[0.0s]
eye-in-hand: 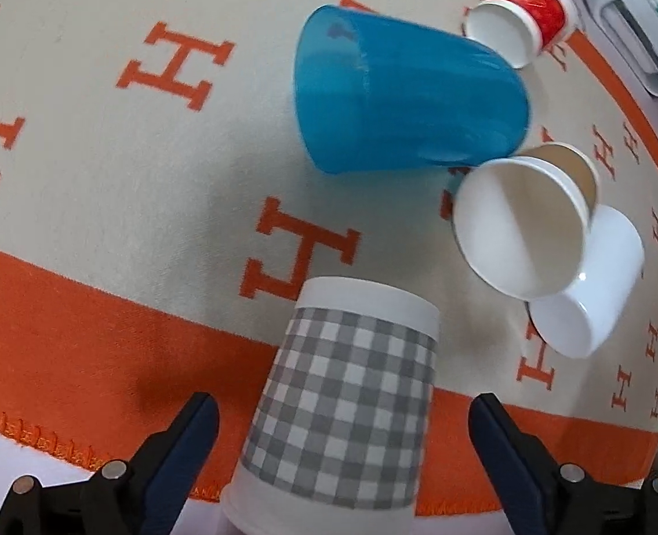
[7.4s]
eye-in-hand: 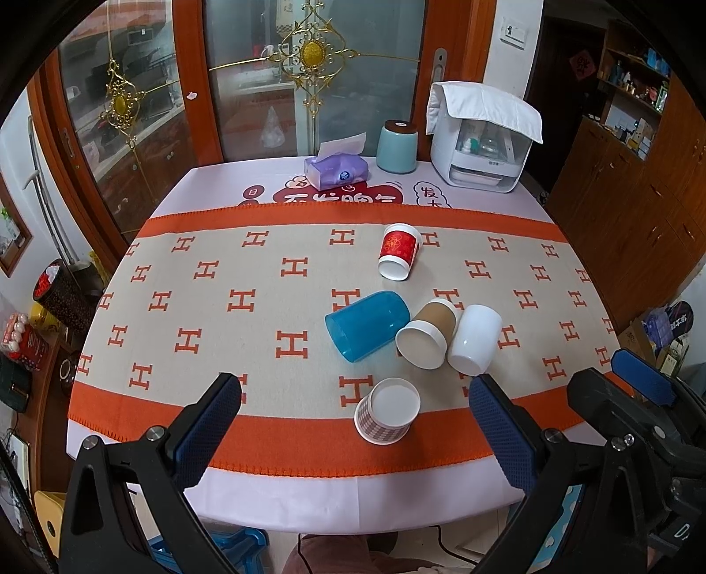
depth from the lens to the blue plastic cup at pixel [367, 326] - 33.9 centimetres.
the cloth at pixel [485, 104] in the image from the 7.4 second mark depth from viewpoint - 45.6 centimetres.
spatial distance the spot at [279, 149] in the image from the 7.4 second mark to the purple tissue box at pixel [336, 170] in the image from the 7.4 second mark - 29.7 centimetres.
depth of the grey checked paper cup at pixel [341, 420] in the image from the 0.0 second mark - 9.1 centimetres.
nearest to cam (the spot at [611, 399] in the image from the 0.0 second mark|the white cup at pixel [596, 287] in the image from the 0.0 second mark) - The white cup at pixel [596, 287] in the image from the 0.0 second mark.
